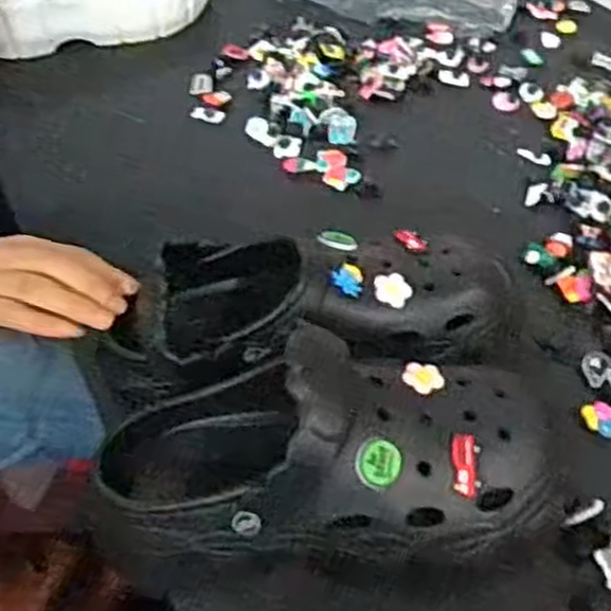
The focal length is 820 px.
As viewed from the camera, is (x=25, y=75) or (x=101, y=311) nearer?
(x=101, y=311)

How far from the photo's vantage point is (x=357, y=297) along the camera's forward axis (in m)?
0.524

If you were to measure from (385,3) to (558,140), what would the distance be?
0.284 meters

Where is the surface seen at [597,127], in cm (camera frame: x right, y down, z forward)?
(27.7, -16.9, 73.6)

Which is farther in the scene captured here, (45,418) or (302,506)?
(45,418)

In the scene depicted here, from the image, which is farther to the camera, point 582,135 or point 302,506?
point 582,135

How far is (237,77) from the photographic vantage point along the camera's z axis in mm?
839

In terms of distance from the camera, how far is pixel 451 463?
458mm

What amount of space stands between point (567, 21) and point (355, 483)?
65.6 centimetres

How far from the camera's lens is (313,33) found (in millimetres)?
874

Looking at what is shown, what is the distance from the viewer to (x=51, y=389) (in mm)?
907

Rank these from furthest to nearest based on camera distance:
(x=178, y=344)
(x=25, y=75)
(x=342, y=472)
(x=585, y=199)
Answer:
1. (x=25, y=75)
2. (x=585, y=199)
3. (x=178, y=344)
4. (x=342, y=472)

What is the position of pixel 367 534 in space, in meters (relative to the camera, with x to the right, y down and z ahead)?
(0.036, 0.124, 0.459)

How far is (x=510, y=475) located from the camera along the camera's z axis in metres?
0.465

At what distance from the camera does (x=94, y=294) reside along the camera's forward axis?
1.813 feet

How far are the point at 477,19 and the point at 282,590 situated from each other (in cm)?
65.9

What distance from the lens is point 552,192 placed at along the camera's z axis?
2.287 feet

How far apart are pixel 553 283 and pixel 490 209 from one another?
10.0cm

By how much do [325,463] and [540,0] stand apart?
69.9 centimetres

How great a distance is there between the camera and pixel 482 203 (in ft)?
2.297

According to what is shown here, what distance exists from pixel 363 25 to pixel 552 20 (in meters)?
0.217

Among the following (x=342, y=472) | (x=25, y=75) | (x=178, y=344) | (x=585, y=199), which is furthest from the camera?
(x=25, y=75)

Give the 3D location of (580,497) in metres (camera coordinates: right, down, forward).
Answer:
(0.175, 0.122, 0.510)
